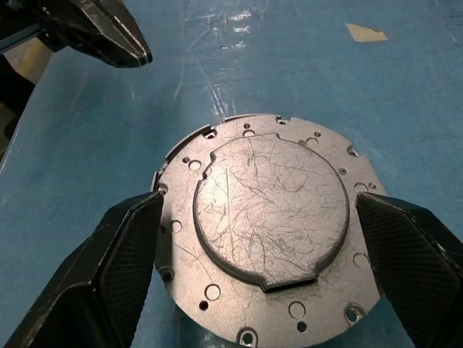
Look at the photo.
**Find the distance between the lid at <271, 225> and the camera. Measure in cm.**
9.5 cm

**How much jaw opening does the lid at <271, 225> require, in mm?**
53 mm

